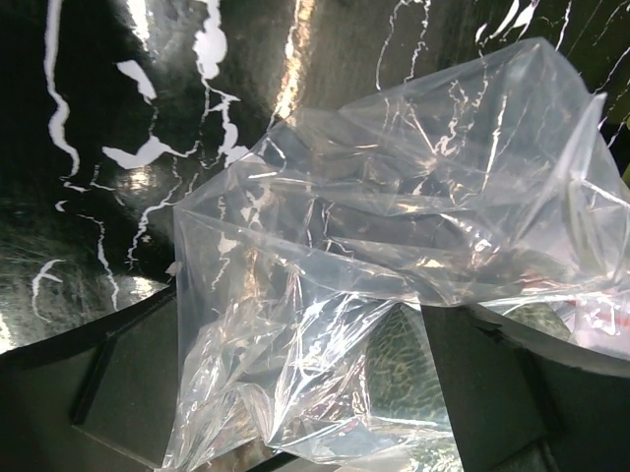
which farther the spot at [533, 391] or the spot at [181, 250]: the spot at [181, 250]
less depth (the spot at [378, 51] vs the spot at [391, 383]): the spot at [378, 51]
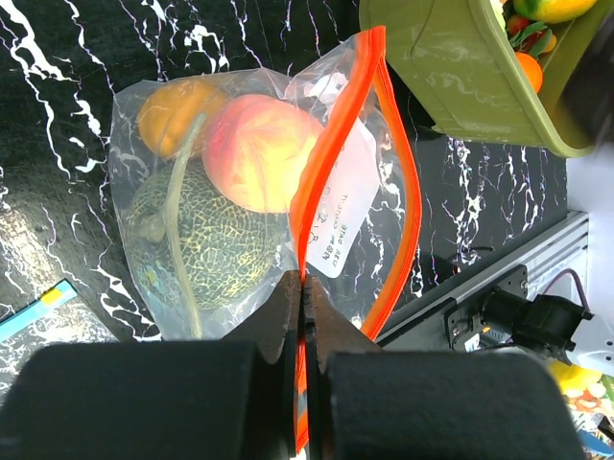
which farther the spot at [299, 296] or the spot at [44, 341]: the spot at [44, 341]
less depth (the spot at [407, 333] vs the spot at [425, 27]): the spot at [425, 27]
